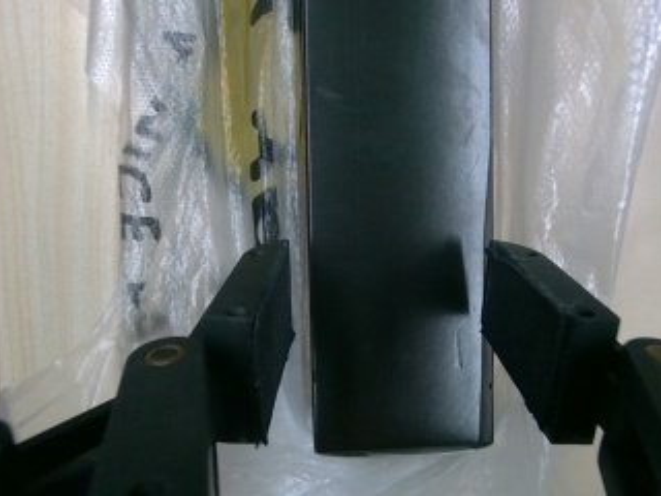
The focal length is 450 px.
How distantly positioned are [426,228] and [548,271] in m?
0.027

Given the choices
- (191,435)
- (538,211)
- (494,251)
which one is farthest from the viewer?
(538,211)

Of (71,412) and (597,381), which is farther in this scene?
(71,412)

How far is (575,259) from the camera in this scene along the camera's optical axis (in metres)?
0.170

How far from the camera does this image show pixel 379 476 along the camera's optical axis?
173 millimetres

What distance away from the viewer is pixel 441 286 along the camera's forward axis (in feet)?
0.332

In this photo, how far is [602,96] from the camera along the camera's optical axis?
16.6 cm

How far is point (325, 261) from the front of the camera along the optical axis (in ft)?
0.326

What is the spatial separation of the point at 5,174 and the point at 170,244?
0.251 feet

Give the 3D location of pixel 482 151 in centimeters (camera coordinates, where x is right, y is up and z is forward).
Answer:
(3.5, 2.2, 10.2)

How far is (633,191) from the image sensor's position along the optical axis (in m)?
0.169

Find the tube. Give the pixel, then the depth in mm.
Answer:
[393,156], 100 mm

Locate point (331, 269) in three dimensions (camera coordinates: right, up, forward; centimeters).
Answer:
(0.0, -0.5, 10.0)

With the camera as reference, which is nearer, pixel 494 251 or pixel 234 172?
pixel 494 251

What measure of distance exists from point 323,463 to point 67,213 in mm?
134

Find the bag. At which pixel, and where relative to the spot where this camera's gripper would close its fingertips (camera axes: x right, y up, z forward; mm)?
(583, 135), offset (83, 52, 56)

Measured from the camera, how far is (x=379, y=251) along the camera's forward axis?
100 mm

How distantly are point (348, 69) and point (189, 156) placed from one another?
6.5 centimetres

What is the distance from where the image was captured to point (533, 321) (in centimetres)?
8.0
